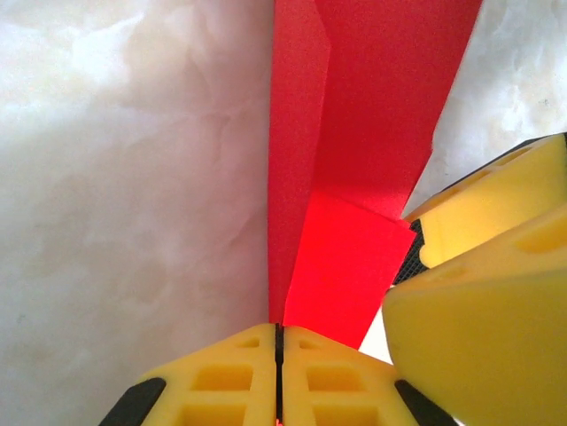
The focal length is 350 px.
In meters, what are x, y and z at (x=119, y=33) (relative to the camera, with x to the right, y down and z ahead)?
(-0.042, -0.048, 0.092)

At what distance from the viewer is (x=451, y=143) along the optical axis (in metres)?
0.16

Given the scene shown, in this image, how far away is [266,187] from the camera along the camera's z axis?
0.372 feet

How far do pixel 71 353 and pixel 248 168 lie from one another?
7.0cm

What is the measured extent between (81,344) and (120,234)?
3.0cm

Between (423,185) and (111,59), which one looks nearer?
(111,59)

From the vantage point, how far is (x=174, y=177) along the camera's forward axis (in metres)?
0.10

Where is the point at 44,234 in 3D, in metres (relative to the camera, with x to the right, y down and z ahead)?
(-0.057, 0.005, 0.084)

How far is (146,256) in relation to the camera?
96mm

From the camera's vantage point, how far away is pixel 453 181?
0.16m

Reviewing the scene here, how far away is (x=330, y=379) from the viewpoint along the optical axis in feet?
0.23

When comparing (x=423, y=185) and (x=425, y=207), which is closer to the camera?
(x=425, y=207)

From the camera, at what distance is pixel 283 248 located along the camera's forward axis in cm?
10.0

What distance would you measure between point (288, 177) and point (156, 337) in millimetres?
58

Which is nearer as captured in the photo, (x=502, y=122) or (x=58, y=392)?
(x=58, y=392)

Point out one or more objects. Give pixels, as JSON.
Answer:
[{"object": "sheet", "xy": [372, 133]}]

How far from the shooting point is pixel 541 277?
0.04 m

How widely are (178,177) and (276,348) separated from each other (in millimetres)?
54
